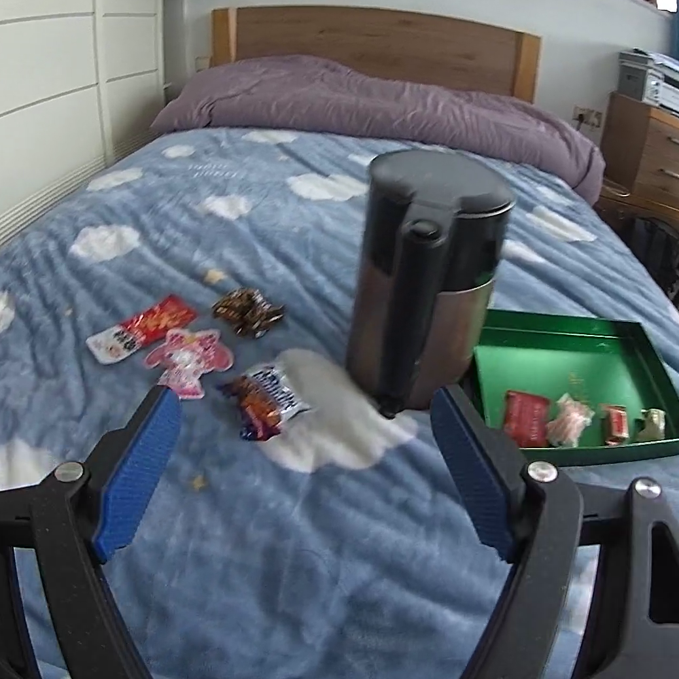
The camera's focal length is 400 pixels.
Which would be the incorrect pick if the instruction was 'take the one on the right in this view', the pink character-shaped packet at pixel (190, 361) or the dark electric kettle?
the pink character-shaped packet
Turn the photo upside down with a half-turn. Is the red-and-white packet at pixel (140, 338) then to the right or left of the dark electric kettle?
right
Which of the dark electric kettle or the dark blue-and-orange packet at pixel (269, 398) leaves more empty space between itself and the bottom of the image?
the dark electric kettle
